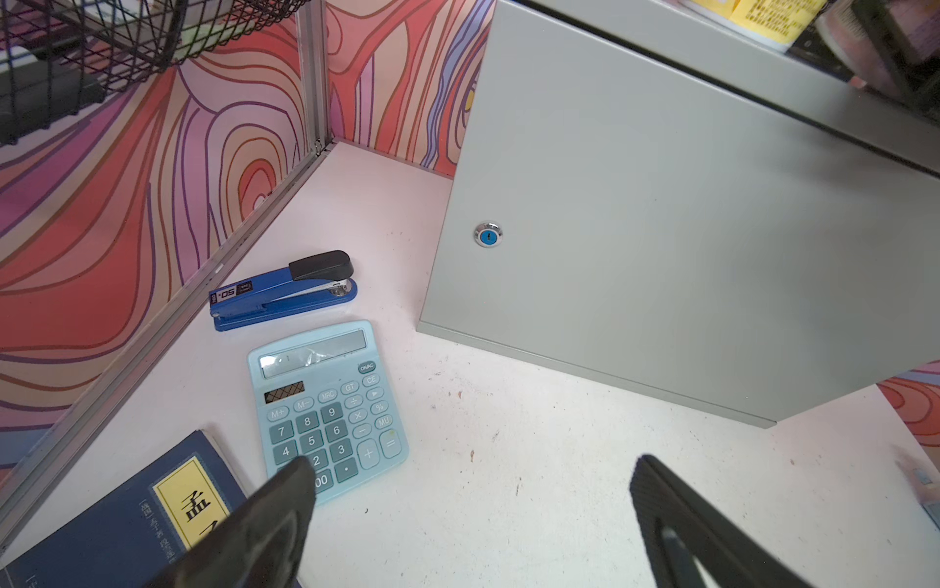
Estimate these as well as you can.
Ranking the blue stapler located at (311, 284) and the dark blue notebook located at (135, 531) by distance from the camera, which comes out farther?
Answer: blue stapler
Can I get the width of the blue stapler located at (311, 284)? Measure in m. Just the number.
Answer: 0.052
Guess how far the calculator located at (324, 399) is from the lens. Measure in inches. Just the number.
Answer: 12.7
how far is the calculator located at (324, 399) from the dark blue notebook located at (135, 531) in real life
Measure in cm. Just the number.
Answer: 14.7
